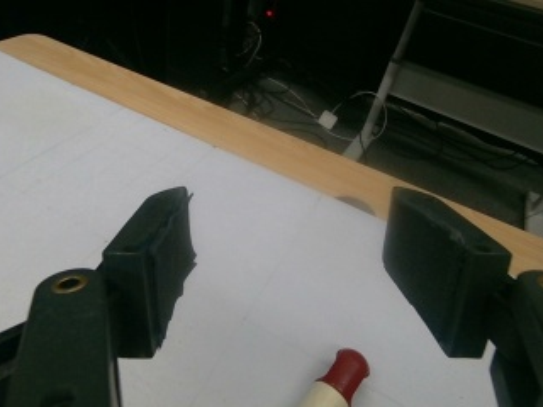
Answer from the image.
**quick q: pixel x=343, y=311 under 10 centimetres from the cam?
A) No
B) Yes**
A

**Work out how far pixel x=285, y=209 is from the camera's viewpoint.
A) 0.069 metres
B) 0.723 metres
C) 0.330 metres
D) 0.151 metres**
C

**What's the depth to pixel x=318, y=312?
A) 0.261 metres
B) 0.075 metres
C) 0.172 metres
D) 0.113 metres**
A

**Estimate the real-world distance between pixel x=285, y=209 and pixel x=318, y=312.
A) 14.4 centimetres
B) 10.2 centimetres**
B

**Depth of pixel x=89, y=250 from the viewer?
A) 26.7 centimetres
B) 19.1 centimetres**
A

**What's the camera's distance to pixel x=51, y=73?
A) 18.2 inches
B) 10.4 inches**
A

